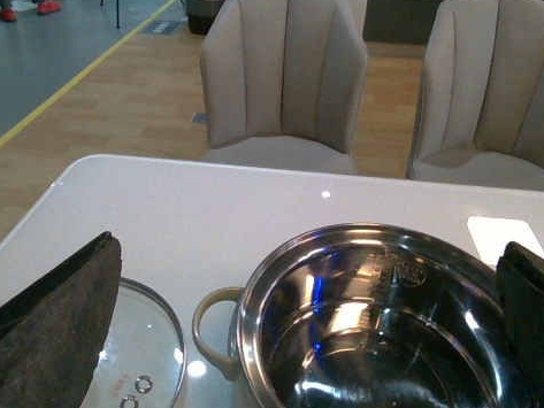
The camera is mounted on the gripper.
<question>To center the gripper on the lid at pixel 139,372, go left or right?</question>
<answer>left</answer>
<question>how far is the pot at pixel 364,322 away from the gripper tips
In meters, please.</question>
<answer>0.390 meters</answer>
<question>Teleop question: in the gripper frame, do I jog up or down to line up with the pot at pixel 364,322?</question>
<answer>down</answer>
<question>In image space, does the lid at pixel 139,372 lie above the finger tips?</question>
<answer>no</answer>
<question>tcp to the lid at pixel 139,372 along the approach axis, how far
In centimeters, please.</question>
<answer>21.2 centimeters</answer>
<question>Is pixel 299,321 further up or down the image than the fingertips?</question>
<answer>down</answer>
